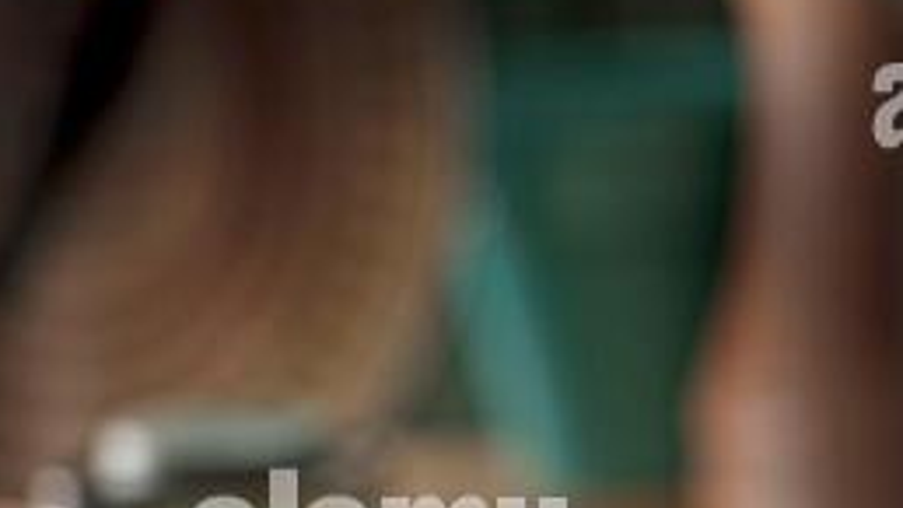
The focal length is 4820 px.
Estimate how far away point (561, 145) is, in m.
1.14
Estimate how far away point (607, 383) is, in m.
1.14
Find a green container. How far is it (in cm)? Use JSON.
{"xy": [596, 250], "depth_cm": 113.4}
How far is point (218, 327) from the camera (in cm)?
96.4
